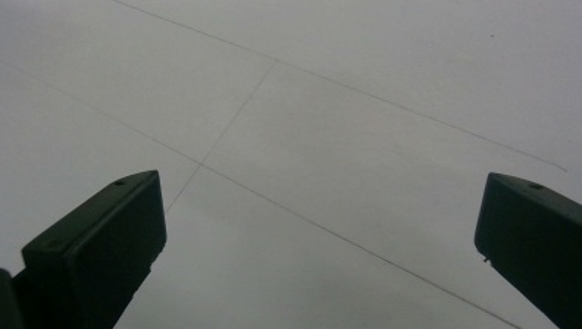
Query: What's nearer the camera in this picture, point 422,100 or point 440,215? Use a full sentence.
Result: Depth-wise, of point 422,100 and point 440,215, the nearer is point 440,215.
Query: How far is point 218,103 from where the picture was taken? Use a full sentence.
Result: The depth of point 218,103 is 21.7 centimeters.
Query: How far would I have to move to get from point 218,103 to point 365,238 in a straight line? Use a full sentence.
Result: Measured point to point, point 218,103 and point 365,238 are 12.9 centimeters apart.
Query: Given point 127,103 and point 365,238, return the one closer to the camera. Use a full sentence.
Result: Between point 365,238 and point 127,103, the nearer to the camera turns out to be point 365,238.
